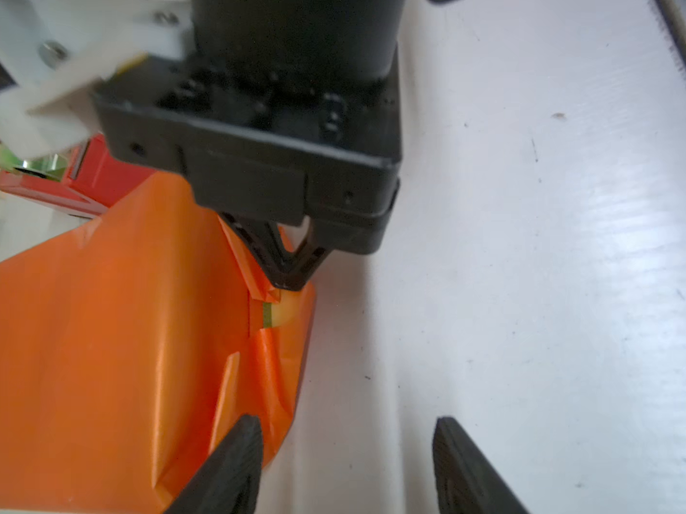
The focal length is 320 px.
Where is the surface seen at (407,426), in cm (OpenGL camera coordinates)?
(3.2, -7.8, -16.0)

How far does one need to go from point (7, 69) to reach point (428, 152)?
0.18 metres

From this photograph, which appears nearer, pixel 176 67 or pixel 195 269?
pixel 176 67

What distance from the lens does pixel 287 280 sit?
0.532 feet

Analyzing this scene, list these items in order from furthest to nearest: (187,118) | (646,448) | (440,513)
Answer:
(646,448) → (440,513) → (187,118)

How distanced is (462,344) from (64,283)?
0.22 m

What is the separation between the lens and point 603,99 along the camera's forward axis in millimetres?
154

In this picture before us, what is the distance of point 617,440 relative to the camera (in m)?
0.12

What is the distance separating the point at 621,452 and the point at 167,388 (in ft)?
0.59

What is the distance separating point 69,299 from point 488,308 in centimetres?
22.0

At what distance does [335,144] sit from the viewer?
6.8 cm

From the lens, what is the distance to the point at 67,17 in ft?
0.33

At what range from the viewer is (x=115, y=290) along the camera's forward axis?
0.16 meters

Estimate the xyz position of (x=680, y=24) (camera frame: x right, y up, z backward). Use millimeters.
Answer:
(157, 102, -146)

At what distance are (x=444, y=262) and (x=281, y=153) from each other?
0.12 meters

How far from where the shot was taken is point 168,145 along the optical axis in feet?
0.23

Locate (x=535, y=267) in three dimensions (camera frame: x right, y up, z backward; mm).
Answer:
(91, -4, -151)

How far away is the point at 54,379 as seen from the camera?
16.9cm

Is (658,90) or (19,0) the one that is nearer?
(19,0)

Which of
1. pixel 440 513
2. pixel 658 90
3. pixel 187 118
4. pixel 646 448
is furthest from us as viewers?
pixel 658 90

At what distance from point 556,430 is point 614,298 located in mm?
57

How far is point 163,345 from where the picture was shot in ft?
0.46

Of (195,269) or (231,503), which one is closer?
(231,503)
